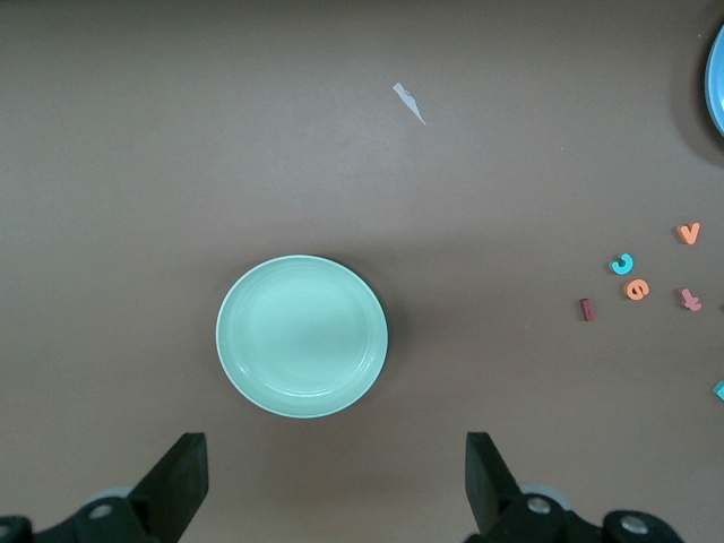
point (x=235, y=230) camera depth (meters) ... 0.505
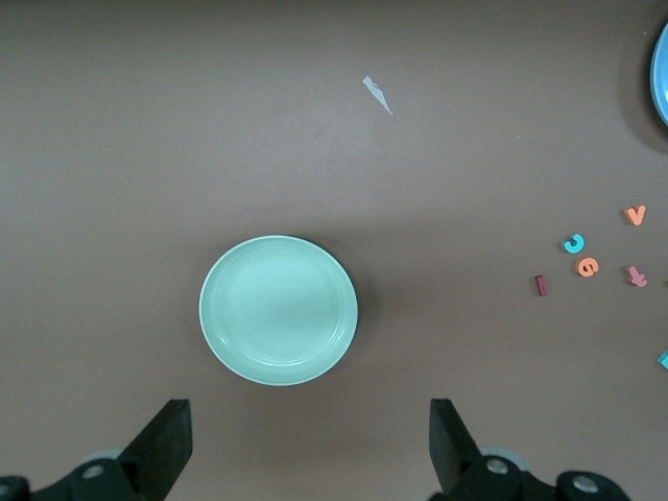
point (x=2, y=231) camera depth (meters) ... 0.502
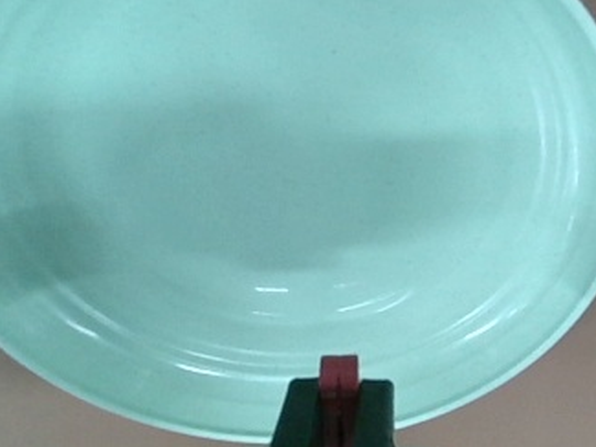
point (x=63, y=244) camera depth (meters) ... 0.228
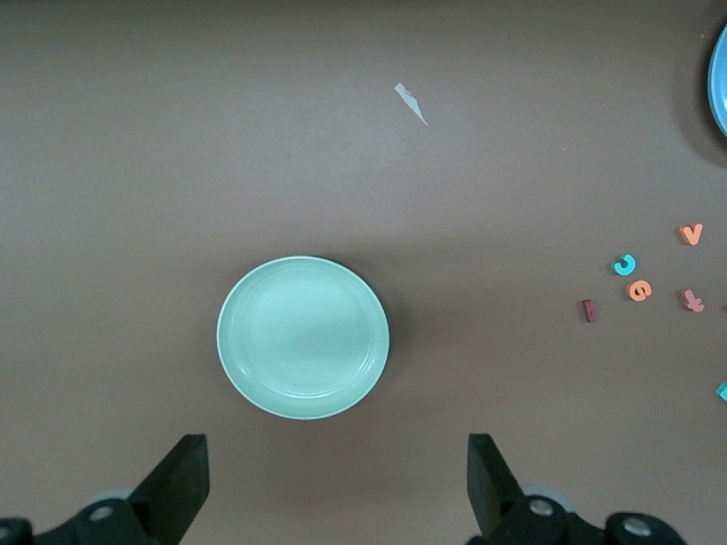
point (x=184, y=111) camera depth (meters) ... 0.479
